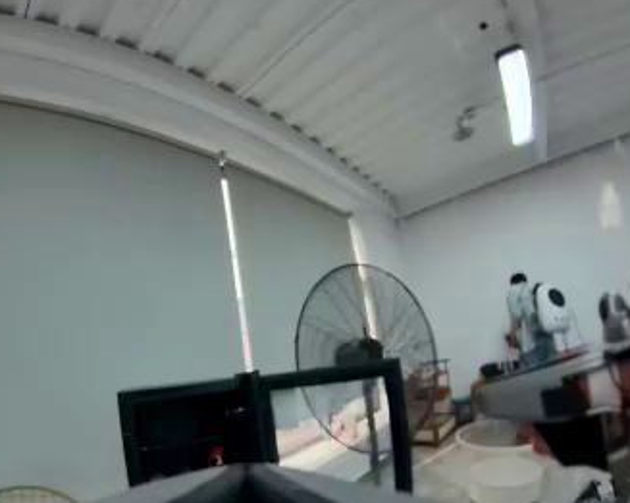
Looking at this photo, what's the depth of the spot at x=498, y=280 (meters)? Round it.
About 3.13 m
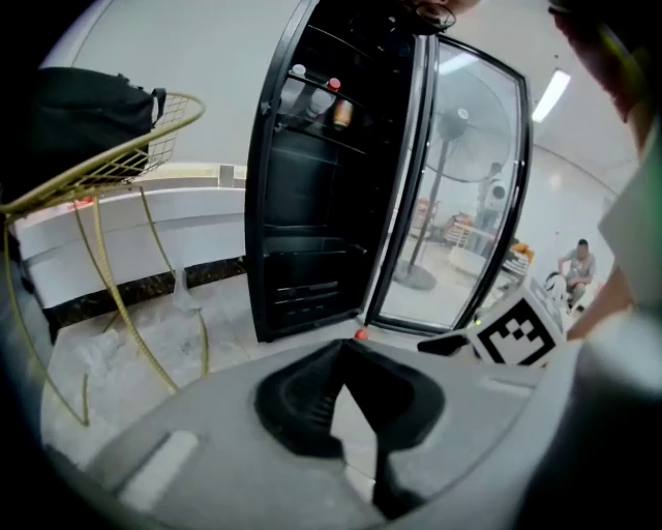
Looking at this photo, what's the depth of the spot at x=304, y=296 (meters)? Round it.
About 0.48 m
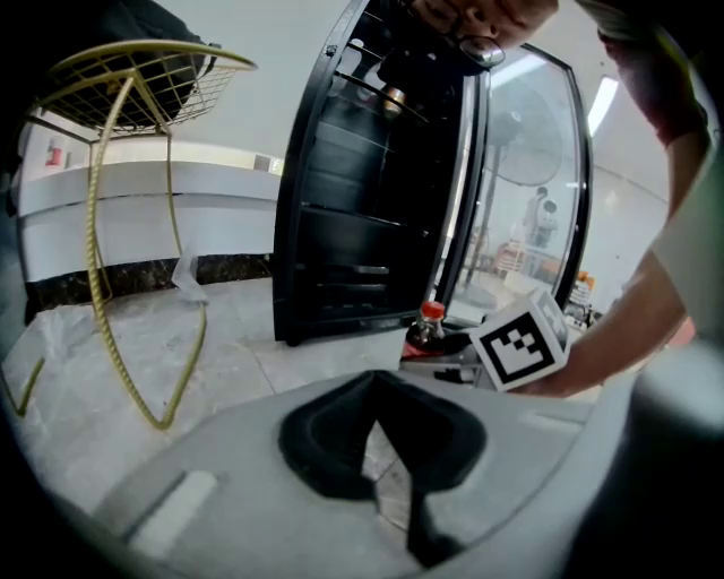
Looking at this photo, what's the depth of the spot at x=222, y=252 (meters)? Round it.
About 0.49 m
